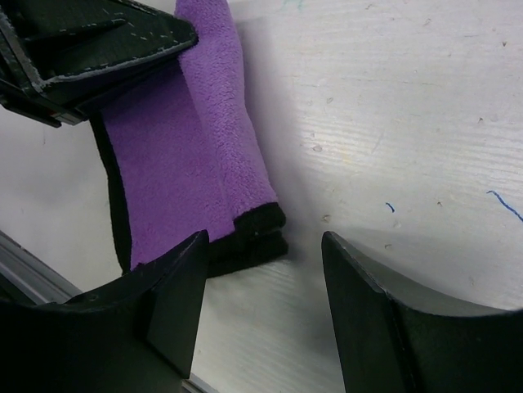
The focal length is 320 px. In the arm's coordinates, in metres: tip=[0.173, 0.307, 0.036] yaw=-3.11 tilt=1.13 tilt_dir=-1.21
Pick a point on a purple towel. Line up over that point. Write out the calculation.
Purple towel: at (185, 161)
Where the gripper would land: (265, 240)
Error right in the picture ~ -0.061 m
Error up in the picture ~ 0.049 m
Picture right, in the arm's axes = (cos(yaw), sin(yaw)) = (cos(-3.11), sin(-3.11)) = (-1.000, -0.032)
Picture up, in the arm's axes = (-sin(yaw), cos(yaw)) = (0.032, -1.000)
Move = error right * picture right + error up * picture up = -0.061 * (-1.000, -0.032) + 0.049 * (0.032, -1.000) = (0.063, -0.047) m
Target = tip + move = (0.173, 0.307) + (0.063, -0.047) = (0.236, 0.260) m
Distance to move = sqrt(0.063**2 + (-0.047)**2) = 0.079 m
Lined up before the move (within 0.02 m)? 0.079 >= 0.02, so no
